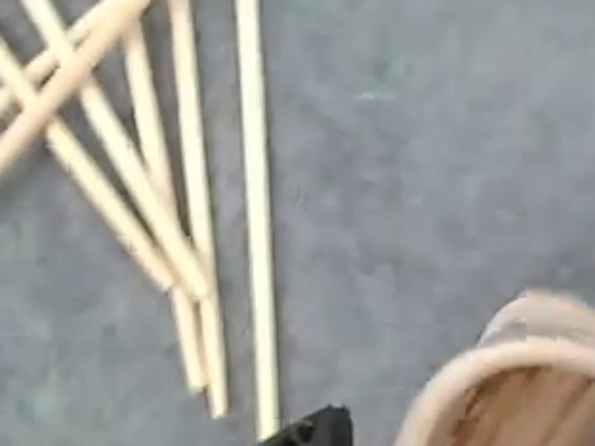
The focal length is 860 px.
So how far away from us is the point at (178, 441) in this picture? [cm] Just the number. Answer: 26.3
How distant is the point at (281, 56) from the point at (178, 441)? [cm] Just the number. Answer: 12.2
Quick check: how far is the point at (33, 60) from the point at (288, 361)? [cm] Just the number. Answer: 11.3
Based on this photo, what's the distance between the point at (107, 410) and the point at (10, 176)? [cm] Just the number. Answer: 7.2
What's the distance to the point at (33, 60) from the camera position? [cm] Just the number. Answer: 26.1
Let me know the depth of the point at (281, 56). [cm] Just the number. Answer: 27.4
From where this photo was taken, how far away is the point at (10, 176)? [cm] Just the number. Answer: 25.9
